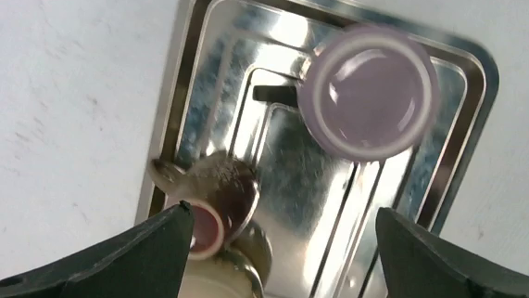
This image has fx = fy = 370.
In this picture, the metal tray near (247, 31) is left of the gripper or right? Compared with the jaws, the metal tray near (247, 31) is off to the left.
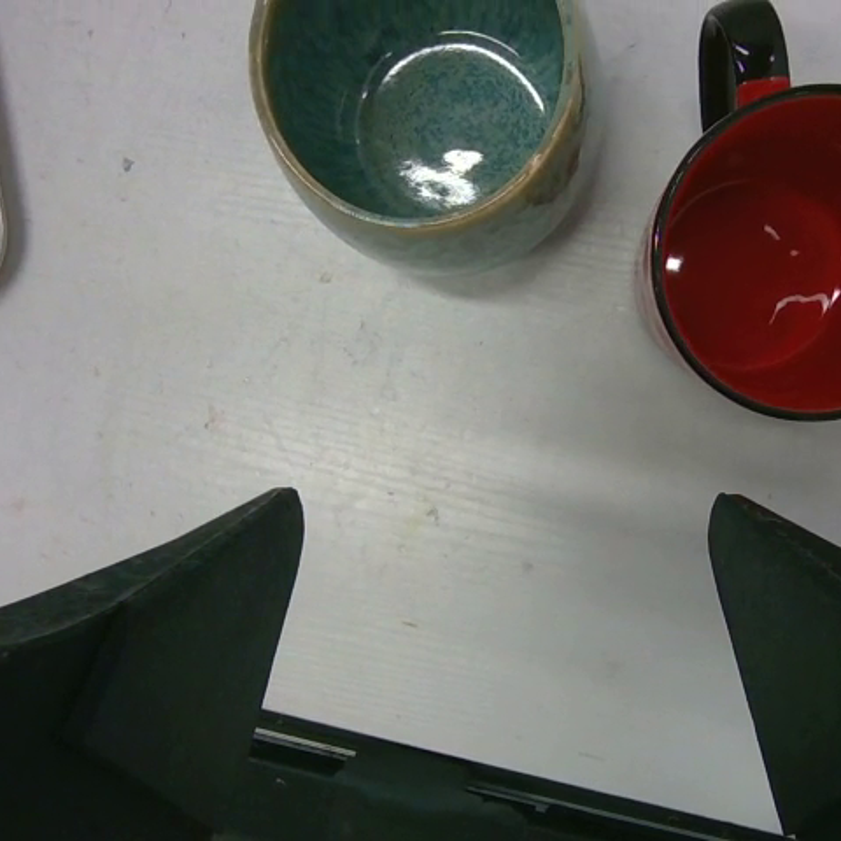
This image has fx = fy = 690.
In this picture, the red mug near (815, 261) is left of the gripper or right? Compared with the jaws, the red mug near (815, 261) is off to the right.
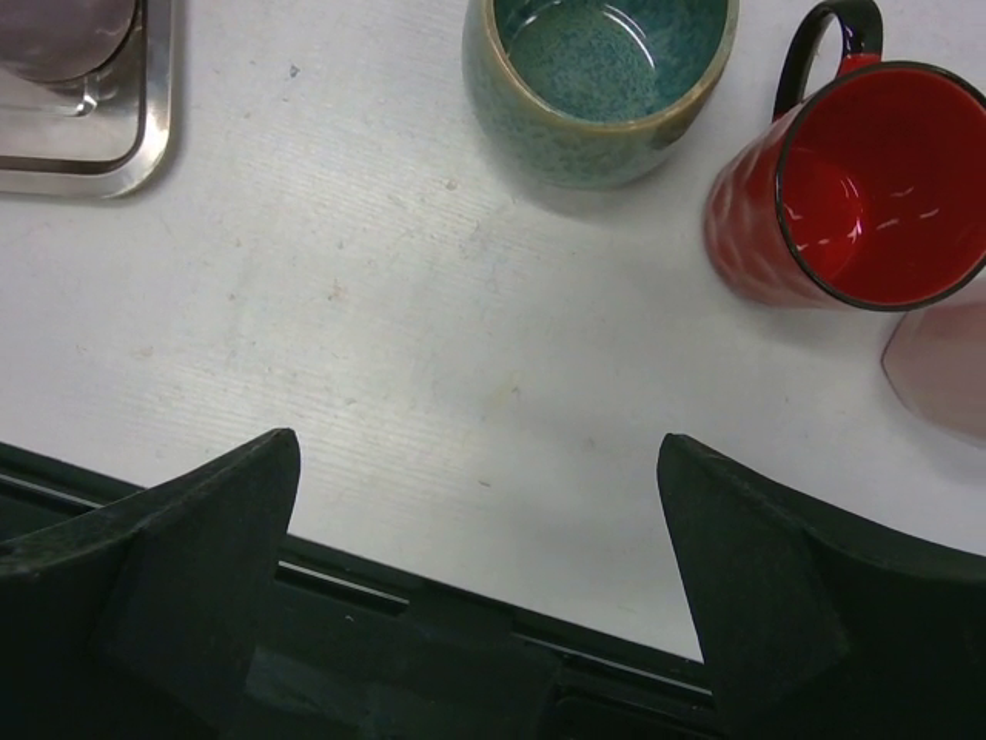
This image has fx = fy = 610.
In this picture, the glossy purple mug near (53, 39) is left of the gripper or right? Compared with the jaws, the glossy purple mug near (53, 39) is off to the left.
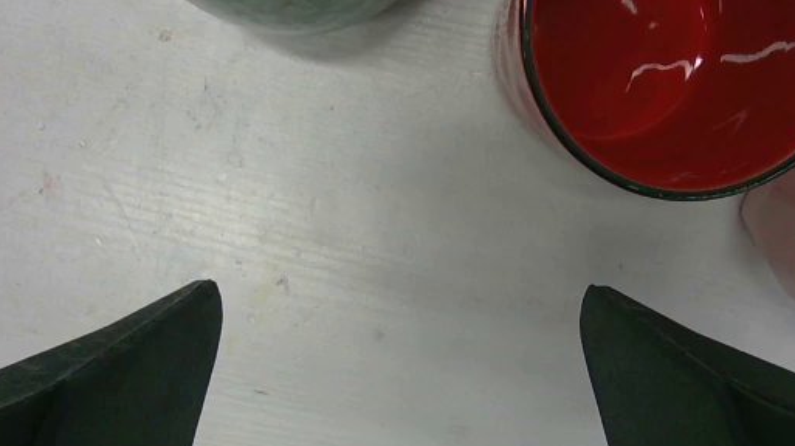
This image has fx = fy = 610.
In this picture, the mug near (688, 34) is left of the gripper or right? Compared with the jaws, the mug near (688, 34) is off to the right.
